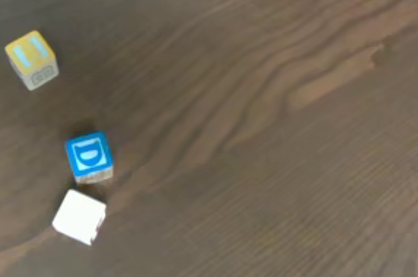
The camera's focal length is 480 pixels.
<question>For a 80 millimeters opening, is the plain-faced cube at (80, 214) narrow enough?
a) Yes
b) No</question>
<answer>a</answer>
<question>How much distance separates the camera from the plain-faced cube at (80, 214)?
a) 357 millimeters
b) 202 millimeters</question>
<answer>a</answer>
